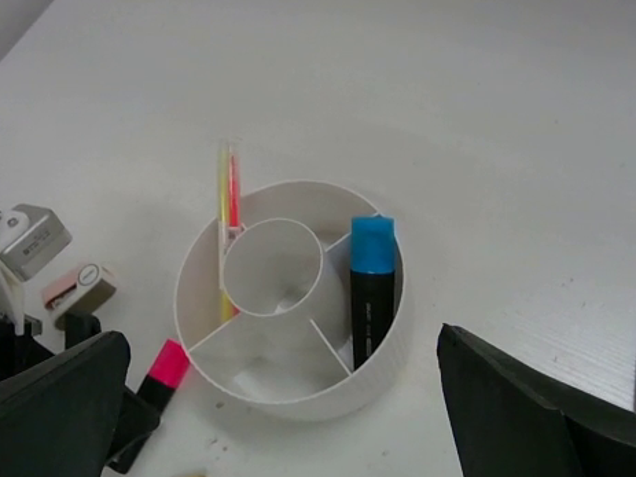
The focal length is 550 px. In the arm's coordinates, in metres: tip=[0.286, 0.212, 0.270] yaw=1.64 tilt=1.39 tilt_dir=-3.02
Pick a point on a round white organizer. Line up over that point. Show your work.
Round white organizer: pixel (280, 356)
Spot straight below the gripper: (397, 475)
Offset right in the image ~ -0.065 m
Offset up in the image ~ 0.071 m
Image right, in the arm's axes = (cos(yaw), sin(yaw)) = (cos(1.64), sin(1.64)) = (-0.069, 0.998)
Image up, in the arm's axes = (-sin(yaw), cos(yaw)) = (-0.998, -0.069)
Move = offset right * image right + offset up * image up = -0.065 * (-0.069, 0.998) + 0.071 * (-0.998, -0.069) = (-0.066, -0.070) m
Target = tip + move = (0.286, 0.212) + (-0.066, -0.070) = (0.220, 0.142) m
Length of the move = sqrt((-0.066)**2 + (-0.070)**2) = 0.096 m
Lined up before moving (within 0.02 m)? 0.096 >= 0.02, so no
